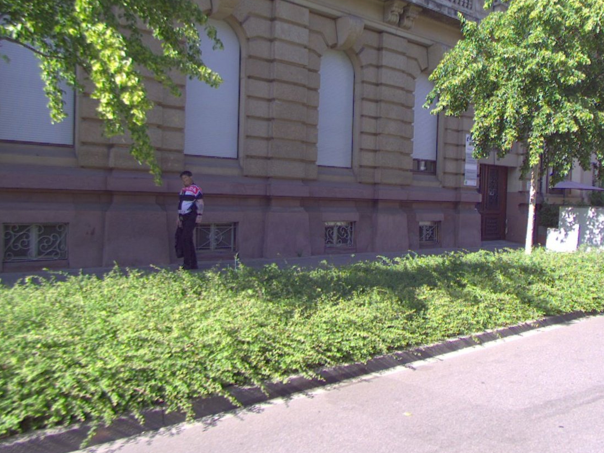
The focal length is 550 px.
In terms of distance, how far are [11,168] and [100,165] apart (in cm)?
142

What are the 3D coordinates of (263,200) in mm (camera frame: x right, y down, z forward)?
(-837, -556, 12150)

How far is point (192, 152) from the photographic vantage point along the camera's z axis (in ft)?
37.3

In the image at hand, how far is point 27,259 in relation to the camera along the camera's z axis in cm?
942

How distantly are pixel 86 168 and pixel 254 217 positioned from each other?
3515 mm

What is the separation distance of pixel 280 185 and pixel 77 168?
13.4ft

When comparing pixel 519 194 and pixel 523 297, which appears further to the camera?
pixel 519 194

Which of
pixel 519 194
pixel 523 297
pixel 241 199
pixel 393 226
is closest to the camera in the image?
pixel 523 297

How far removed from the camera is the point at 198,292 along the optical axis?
566 cm

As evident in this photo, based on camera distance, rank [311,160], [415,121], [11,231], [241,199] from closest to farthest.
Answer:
[11,231] → [241,199] → [311,160] → [415,121]

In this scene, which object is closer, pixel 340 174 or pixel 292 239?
pixel 292 239

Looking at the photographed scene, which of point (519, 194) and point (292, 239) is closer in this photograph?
point (292, 239)

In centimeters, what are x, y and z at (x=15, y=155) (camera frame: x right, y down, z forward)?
(-473, -114, 930)

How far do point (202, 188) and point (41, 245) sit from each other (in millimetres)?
2823

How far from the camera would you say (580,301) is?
25.5 ft

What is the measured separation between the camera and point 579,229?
1332cm

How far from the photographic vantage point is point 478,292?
7.45 m

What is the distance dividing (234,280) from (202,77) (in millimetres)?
2194

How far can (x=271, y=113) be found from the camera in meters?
12.0

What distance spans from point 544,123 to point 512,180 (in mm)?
8997

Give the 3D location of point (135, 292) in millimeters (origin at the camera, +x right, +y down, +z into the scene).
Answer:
(-1616, 618, 5449)

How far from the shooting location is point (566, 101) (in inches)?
383

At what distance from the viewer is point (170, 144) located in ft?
35.2
